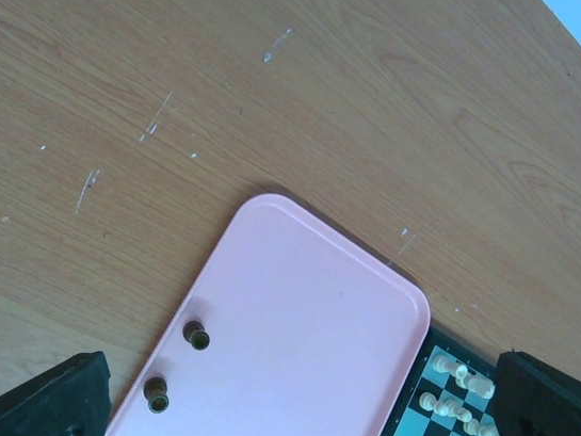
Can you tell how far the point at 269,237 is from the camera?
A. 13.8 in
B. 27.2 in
A. 13.8 in
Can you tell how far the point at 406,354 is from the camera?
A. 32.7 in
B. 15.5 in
B. 15.5 in
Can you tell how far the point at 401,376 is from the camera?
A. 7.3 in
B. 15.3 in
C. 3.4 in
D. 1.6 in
B. 15.3 in
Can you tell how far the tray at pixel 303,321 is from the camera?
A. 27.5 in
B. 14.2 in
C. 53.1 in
B. 14.2 in
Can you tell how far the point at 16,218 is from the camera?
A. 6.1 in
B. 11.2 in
B. 11.2 in
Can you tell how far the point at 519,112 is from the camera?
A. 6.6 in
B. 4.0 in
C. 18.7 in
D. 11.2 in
C. 18.7 in
